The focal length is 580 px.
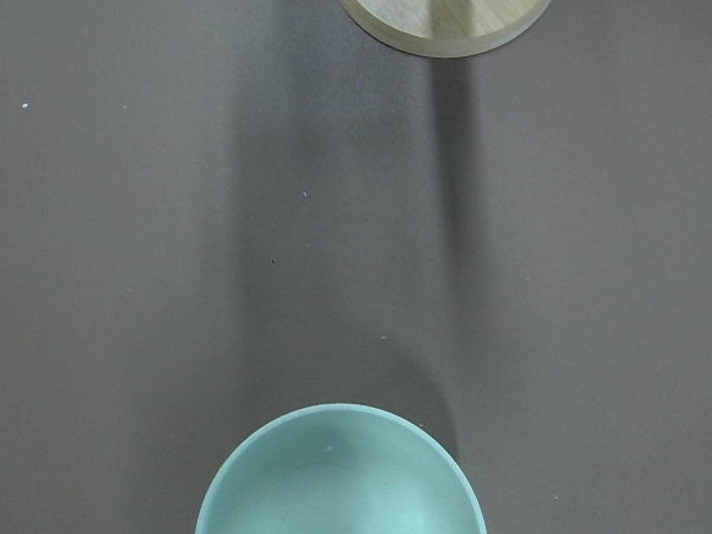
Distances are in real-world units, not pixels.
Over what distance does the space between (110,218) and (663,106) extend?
33.9 cm

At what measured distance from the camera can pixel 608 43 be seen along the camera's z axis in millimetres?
356

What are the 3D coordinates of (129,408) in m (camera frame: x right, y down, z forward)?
(-0.130, 0.081, 0.329)

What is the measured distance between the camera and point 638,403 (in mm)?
326

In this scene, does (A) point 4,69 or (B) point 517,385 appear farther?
(A) point 4,69

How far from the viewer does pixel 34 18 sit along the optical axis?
36.4 centimetres

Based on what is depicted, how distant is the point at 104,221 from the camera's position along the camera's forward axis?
1.131 feet

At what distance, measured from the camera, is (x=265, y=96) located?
35.5 centimetres

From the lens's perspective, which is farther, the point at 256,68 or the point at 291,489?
the point at 256,68

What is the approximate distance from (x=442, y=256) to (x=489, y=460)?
4.64 inches

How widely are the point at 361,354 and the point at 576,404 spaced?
4.90 inches

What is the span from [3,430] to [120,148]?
17.8cm

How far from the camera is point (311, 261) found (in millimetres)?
340

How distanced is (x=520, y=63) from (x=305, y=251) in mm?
175

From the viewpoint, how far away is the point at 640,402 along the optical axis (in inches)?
12.83

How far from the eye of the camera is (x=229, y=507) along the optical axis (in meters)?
0.283

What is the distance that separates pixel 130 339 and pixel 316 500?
0.141 metres

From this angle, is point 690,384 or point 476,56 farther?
point 476,56

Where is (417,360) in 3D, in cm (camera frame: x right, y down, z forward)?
(3.5, 5.4, 33.1)

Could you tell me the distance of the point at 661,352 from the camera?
33.0 cm

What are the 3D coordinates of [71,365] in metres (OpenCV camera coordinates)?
(-0.165, 0.057, 0.333)
